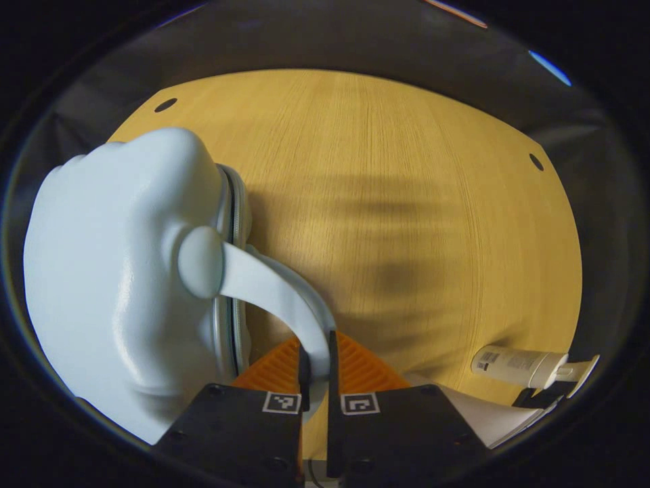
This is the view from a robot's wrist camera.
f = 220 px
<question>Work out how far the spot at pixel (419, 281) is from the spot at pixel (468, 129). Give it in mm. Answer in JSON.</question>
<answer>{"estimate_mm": 340}</answer>
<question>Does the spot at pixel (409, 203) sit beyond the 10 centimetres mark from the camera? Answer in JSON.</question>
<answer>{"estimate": true}</answer>
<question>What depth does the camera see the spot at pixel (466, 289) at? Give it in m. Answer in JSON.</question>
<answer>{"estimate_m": 0.213}</answer>
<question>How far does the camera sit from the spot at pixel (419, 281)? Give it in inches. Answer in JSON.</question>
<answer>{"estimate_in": 8.3}</answer>
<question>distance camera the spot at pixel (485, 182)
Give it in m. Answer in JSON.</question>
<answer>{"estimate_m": 0.251}</answer>
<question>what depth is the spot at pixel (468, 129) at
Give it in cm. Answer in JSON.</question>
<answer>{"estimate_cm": 28.3}</answer>
